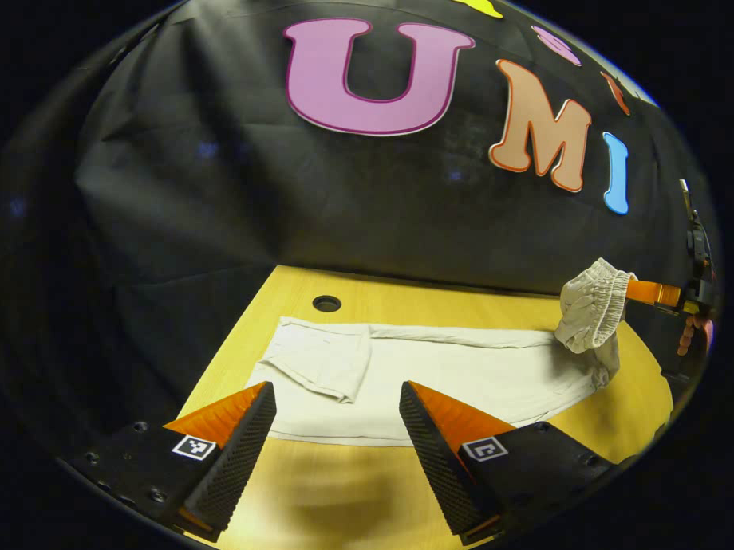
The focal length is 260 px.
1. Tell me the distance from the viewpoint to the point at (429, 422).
0.094 meters
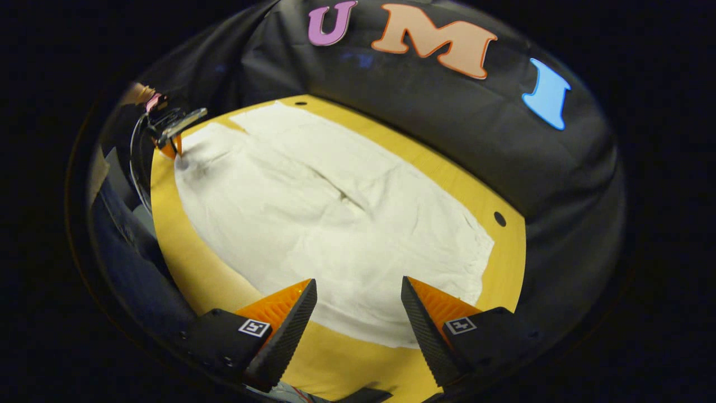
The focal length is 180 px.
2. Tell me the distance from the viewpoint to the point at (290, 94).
0.579 meters
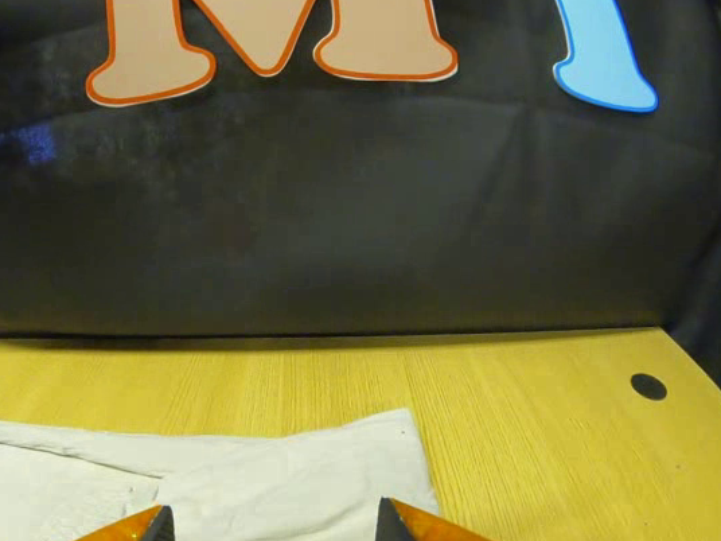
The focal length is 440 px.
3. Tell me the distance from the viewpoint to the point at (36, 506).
0.277 meters
